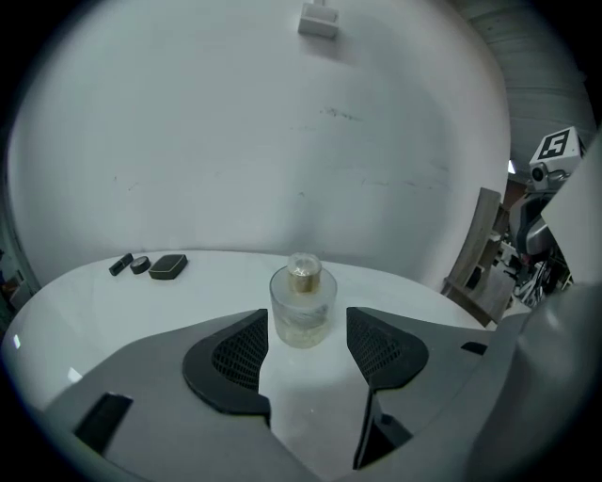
distance camera the container at pixel [302, 307]
Roughly is fine. -> Along the camera's viewing axis, the container at pixel [302, 307] is 114 mm out.
distance point [232, 205] and point [346, 283]
Roughly is fine. -> Point [232, 205] and point [346, 283] sit about 288 mm from each other.
Taking depth into account, what's the distance between the container at pixel [302, 307] and point [174, 195]? Roughly is fine. -> Measured point to point, the container at pixel [302, 307] and point [174, 195] are 363 mm apart.
What's the distance from my viewpoint to point [215, 151]? Roughly is fine. -> The distance between the lens and point [215, 151] is 239 mm.
From this vantage point, how far off is point [307, 220]? Roughly is fine. -> The depth of point [307, 220] is 345 mm.
Tell me the distance from the viewpoint to point [334, 187]. Roughly is fine. -> Point [334, 187] has a depth from the camera of 324 mm.
camera to point [314, 128] distance pls
Roughly is fine. -> From the lens, point [314, 128] is about 258 mm away.
